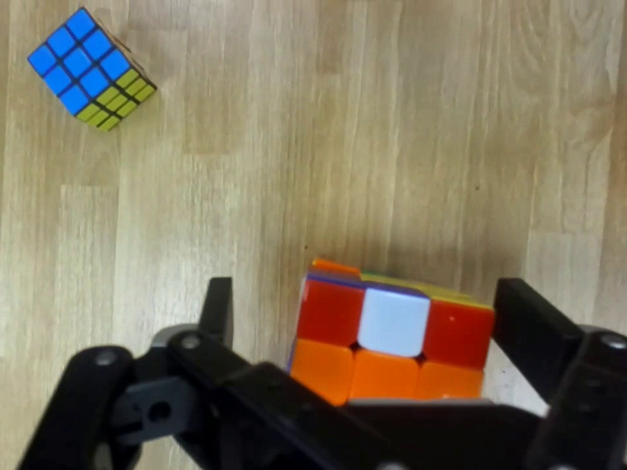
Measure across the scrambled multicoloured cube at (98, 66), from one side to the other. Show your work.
Real span ≈ 2.9 cm
Edge pixels: (60, 99), (123, 45)
Apparent span = √((123 - 60)² + (99 - 45)²) = 83 px
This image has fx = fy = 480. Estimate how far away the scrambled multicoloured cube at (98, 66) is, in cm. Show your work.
Depth = focal length · real span / apparent span = 480 · 2.9 / 83 = 16.8 cm
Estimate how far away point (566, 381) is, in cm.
9.4
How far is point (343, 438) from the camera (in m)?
0.077
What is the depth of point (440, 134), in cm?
18.4
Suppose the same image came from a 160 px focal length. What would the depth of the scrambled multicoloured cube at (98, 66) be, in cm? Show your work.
Depth = focal length · real span / apparent span = 160 · 2.9 / 83 = 5.6 cm
